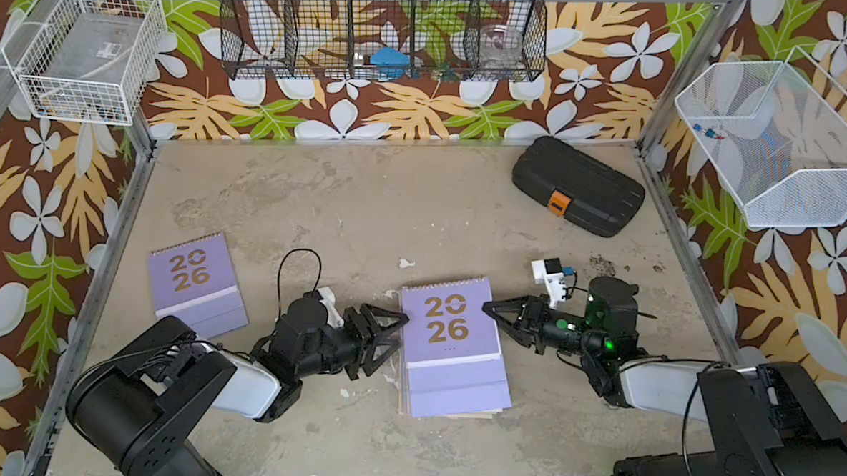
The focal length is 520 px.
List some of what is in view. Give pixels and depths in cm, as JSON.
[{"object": "black wire basket back", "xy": [291, 21], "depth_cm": 98.8}, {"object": "black tool case orange latch", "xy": [596, 196], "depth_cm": 106.1}, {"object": "blue object in basket", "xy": [392, 64], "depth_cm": 95.6}]
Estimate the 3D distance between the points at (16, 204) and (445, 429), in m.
0.767
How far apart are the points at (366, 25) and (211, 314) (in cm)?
61.1
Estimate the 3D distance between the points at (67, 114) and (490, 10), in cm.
74.4
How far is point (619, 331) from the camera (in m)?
0.716
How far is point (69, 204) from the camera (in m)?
0.972
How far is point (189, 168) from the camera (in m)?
1.194
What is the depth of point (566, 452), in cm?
81.9
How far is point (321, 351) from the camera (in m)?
0.752
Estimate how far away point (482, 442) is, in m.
0.829
